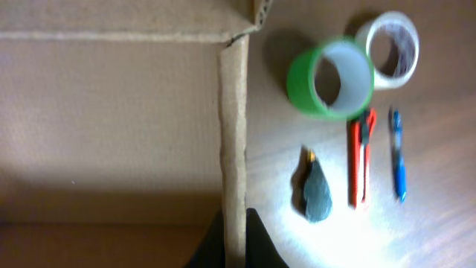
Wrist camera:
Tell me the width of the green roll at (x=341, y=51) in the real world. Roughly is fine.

Close to 4 inches.

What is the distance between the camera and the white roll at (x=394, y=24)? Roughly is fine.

It's roughly 13 inches from the lens.

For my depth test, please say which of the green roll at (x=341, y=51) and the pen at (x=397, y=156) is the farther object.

The pen lies farther out.

